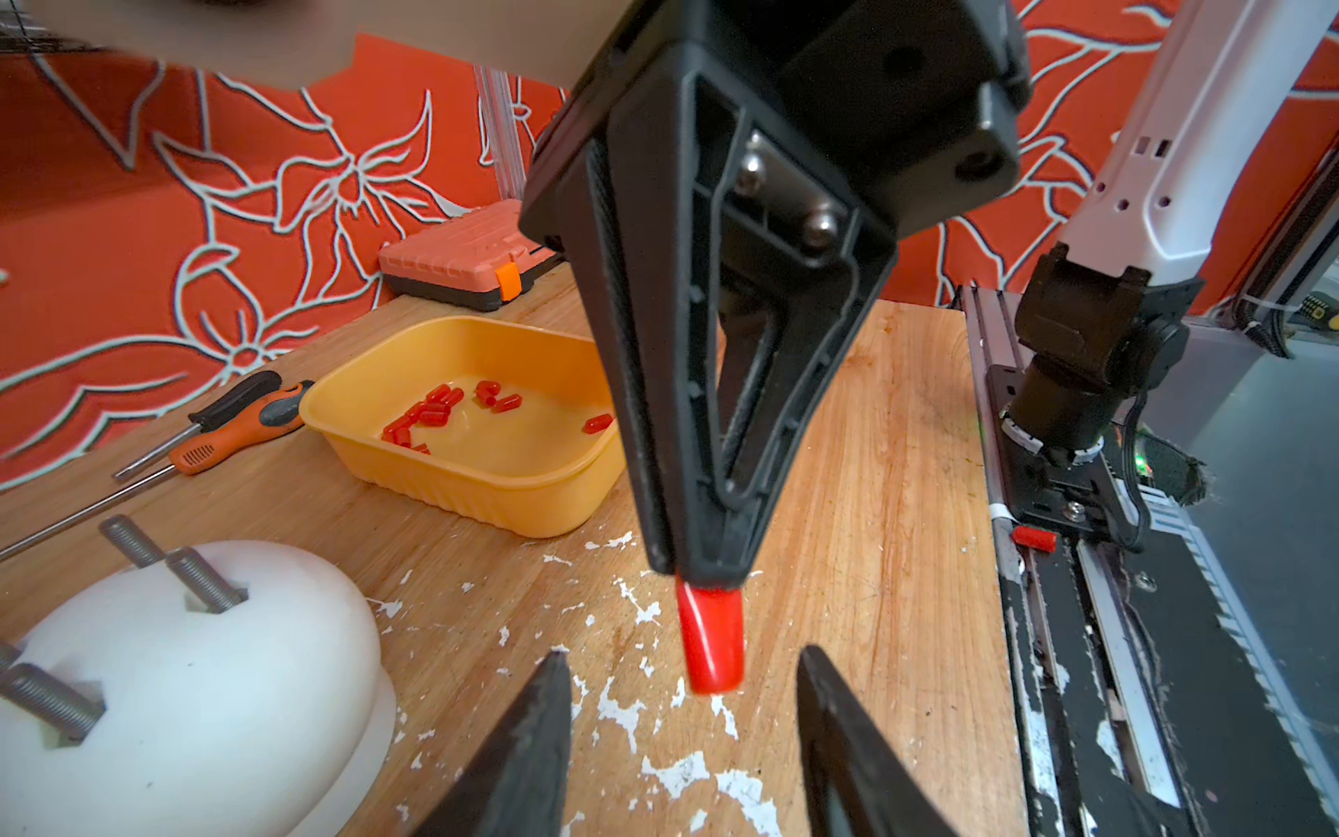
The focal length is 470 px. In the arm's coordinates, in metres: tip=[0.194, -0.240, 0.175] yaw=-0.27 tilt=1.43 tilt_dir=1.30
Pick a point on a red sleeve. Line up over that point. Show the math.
Red sleeve: pixel (713, 636)
Where the gripper would land: (678, 670)
Gap right in the image ≈ 0.007 m
Gap up in the image ≈ -0.002 m
Image right, in the arm's axes = (cos(yaw), sin(yaw)) = (cos(-0.27), sin(-0.27)) = (0.964, -0.267)
Image up, in the arm's axes = (-sin(yaw), cos(yaw)) = (0.267, 0.964)
Move = gap right × image right + gap up × image up = 0.007 × (0.964, -0.267) + (-0.002) × (0.267, 0.964) = (0.006, -0.004) m
New position = tip + move = (0.194, -0.240) + (0.006, -0.004) = (0.200, -0.244) m
Distance to move = √(0.006² + (-0.004)²) = 0.007 m
Lined up already (within 0.02 m)? 0.007 < 0.02, so yes
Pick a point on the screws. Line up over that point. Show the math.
Screws: pixel (197, 577)
Where the gripper would land: (678, 670)
Gap right in the image ≈ -0.168 m
Gap up in the image ≈ 0.053 m
Image right, in the arm's axes = (cos(yaw), sin(yaw)) = (cos(-0.27), sin(-0.27)) = (0.964, -0.267)
Image up, in the arm's axes = (-sin(yaw), cos(yaw)) = (0.267, 0.964)
Move = gap right × image right + gap up × image up = -0.168 × (0.964, -0.267) + 0.053 × (0.267, 0.964) = (-0.148, 0.096) m
New position = tip + move = (0.194, -0.240) + (-0.148, 0.096) = (0.046, -0.144) m
Distance to move = √((-0.148)² + 0.096²) = 0.176 m
Lined up already (within 0.02 m)? 0.176 ≥ 0.02, so no
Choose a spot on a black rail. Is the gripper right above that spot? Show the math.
Black rail: pixel (1159, 688)
Where the gripper would land: (678, 670)
Gap right in the image ≈ 0.247 m
Gap up in the image ≈ 0.071 m, after correcting for the viewing angle (in raw pixels, the point is below the landing spot)
Image right, in the arm's axes = (cos(yaw), sin(yaw)) = (cos(-0.27), sin(-0.27)) = (0.964, -0.267)
Image up, in the arm's axes = (-sin(yaw), cos(yaw)) = (0.267, 0.964)
Move = gap right × image right + gap up × image up = 0.247 × (0.964, -0.267) + 0.071 × (0.267, 0.964) = (0.257, 0.002) m
New position = tip + move = (0.194, -0.240) + (0.257, 0.002) = (0.451, -0.238) m
Distance to move = √(0.257² + 0.002²) = 0.257 m
Lined up (within 0.02 m)? 0.257 ≥ 0.02, so no
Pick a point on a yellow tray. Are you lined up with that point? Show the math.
Yellow tray: pixel (465, 493)
Where the gripper would land: (678, 670)
Gap right in the image ≈ -0.145 m
Gap up in the image ≈ 0.175 m
Image right, in the arm's axes = (cos(yaw), sin(yaw)) = (cos(-0.27), sin(-0.27)) = (0.964, -0.267)
Image up, in the arm's axes = (-sin(yaw), cos(yaw)) = (0.267, 0.964)
Move = gap right × image right + gap up × image up = -0.145 × (0.964, -0.267) + 0.175 × (0.267, 0.964) = (-0.093, 0.207) m
New position = tip + move = (0.194, -0.240) + (-0.093, 0.207) = (0.101, -0.033) m
Distance to move = √((-0.093)² + 0.207²) = 0.227 m
Lined up (within 0.02 m)? 0.227 ≥ 0.02, so no
